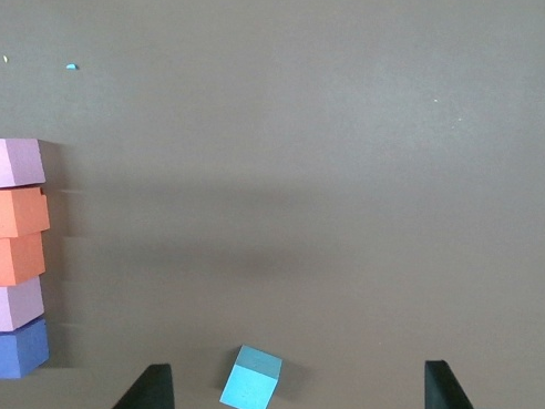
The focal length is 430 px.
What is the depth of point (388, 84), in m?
0.562
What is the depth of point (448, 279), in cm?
60.0
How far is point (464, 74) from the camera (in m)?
0.560
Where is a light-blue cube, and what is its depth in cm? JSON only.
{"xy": [253, 380], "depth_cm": 56.3}
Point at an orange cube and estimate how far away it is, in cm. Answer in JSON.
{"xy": [1, 212], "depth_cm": 52.4}
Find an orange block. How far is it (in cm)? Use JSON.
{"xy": [1, 262], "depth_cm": 53.4}
